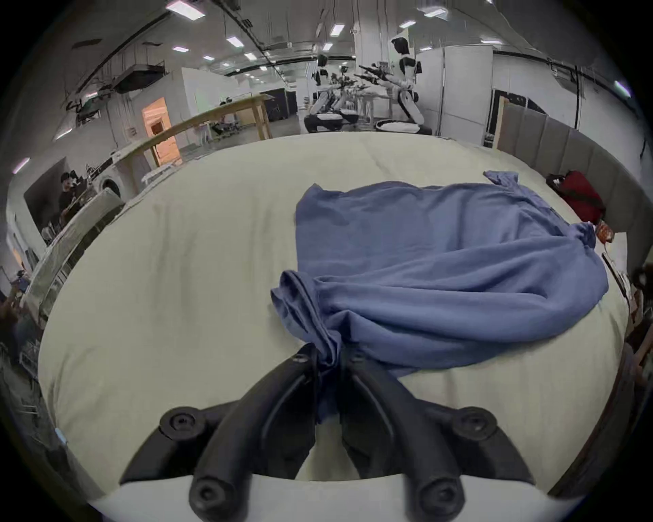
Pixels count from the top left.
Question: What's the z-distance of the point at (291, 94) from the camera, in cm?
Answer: roughly 534.6 cm

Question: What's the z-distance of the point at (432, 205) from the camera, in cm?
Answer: roughly 23.6 cm

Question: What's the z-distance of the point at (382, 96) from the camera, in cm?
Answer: roughly 240.0 cm

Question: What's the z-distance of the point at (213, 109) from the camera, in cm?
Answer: roughly 104.0 cm

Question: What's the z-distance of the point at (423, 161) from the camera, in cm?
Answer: roughly 40.8 cm

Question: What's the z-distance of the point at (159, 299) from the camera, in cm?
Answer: roughly 15.6 cm

